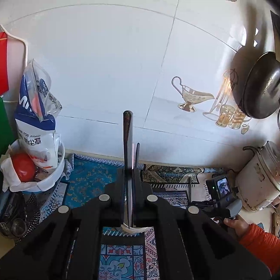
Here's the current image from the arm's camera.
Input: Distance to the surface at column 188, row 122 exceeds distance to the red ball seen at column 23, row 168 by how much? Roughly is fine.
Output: about 146 mm
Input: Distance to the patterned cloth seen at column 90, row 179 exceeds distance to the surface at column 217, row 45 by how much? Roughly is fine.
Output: about 171 mm
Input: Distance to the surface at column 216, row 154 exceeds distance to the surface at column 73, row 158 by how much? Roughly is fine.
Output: about 72 mm
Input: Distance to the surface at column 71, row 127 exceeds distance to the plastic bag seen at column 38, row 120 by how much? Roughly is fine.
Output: about 161 mm
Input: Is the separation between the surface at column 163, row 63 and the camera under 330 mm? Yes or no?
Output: yes
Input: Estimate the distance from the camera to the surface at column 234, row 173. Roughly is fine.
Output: about 524 mm
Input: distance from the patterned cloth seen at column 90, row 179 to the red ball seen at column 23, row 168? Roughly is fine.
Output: about 215 mm
